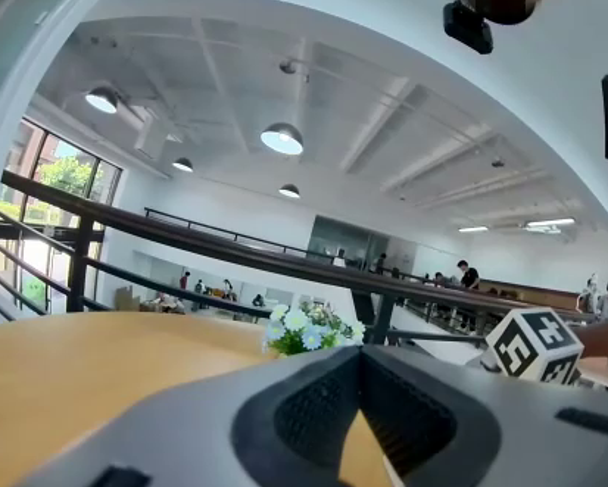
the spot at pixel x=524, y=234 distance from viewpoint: 390.9cm
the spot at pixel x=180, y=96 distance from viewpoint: 390.3cm
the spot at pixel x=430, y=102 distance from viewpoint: 251.5cm
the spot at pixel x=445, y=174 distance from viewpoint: 403.8cm
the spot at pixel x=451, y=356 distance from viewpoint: 264.2cm
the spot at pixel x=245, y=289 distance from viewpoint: 709.7cm
